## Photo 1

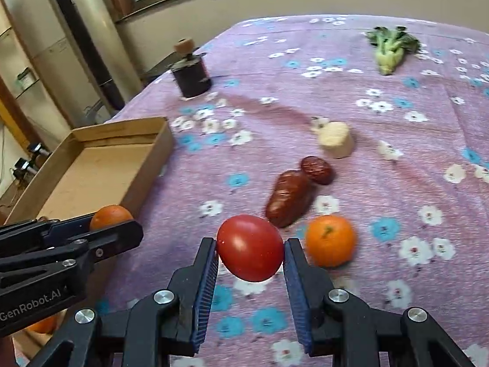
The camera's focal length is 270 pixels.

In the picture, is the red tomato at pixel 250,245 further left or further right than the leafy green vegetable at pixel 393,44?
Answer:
Left
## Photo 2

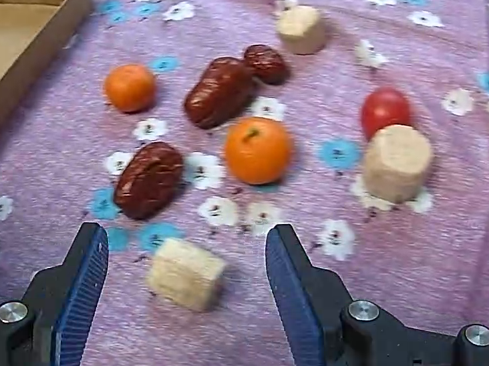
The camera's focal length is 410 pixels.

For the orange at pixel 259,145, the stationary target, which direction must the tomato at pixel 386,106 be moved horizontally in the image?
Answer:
Left
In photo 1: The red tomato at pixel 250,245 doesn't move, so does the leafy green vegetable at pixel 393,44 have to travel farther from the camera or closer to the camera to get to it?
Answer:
Closer
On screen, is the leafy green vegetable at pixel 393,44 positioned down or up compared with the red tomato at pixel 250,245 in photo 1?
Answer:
Up
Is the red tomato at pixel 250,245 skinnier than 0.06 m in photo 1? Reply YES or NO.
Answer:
YES
